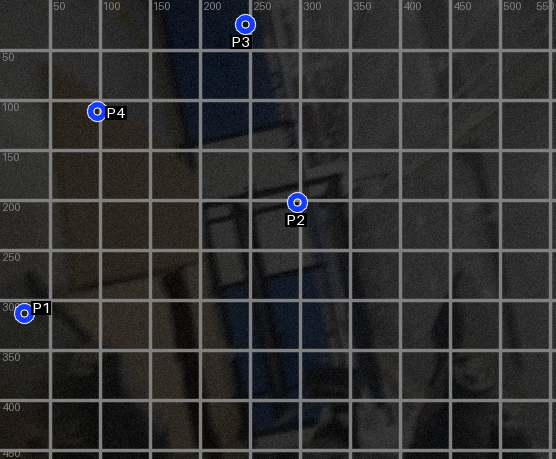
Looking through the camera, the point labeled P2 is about 1.5 m away.
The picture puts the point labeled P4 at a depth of 0.2 m.
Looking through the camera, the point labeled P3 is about 3.4 m away.
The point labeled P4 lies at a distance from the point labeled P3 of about 3.7 m.
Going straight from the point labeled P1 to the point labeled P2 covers 1.4 m.
